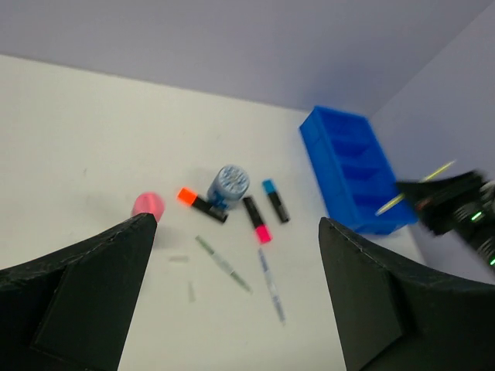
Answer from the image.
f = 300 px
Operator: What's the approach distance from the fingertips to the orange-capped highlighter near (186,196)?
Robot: 0.276 metres.
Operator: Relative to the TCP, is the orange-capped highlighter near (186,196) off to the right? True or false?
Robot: False.
